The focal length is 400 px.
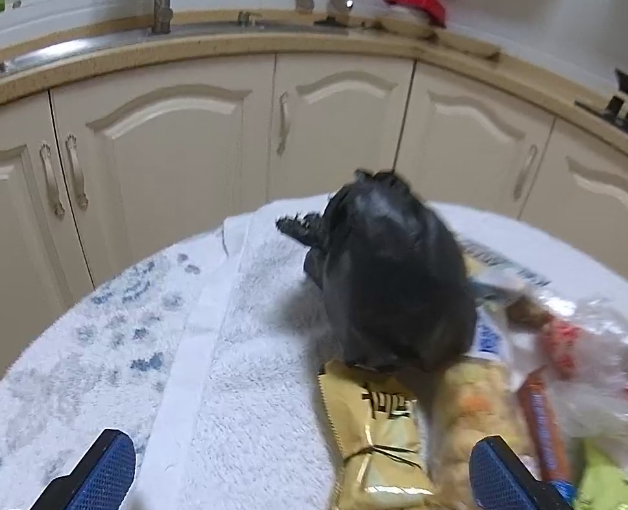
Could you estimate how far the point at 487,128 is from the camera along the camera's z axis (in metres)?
0.936

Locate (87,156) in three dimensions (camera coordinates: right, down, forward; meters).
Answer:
(-0.405, -0.193, 0.666)

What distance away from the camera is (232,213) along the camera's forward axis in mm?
946

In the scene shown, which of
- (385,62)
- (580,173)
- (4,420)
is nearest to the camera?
(4,420)

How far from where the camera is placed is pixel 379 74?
98.2 centimetres

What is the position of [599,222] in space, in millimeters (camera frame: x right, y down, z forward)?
(634, -99, 771)

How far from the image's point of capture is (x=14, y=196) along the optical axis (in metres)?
0.604

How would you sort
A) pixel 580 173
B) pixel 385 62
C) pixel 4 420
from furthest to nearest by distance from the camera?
pixel 385 62 > pixel 580 173 > pixel 4 420

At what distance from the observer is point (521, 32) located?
4.107 feet

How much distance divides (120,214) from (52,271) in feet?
0.610

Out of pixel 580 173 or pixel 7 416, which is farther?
pixel 580 173

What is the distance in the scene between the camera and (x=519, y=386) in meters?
0.195

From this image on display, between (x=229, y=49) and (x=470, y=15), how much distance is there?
117.1 cm

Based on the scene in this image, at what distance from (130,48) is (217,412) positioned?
674 millimetres

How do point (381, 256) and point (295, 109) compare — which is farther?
point (295, 109)

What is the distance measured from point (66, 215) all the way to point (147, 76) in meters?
0.300

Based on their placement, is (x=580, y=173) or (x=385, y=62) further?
(x=385, y=62)

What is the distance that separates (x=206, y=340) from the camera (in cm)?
22.4

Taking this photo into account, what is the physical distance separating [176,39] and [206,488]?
0.742m

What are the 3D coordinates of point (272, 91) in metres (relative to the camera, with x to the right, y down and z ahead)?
(-0.084, -0.351, 0.835)

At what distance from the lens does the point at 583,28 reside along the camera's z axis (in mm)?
1053

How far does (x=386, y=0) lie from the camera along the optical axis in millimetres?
1450

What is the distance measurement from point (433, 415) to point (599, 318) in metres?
0.112
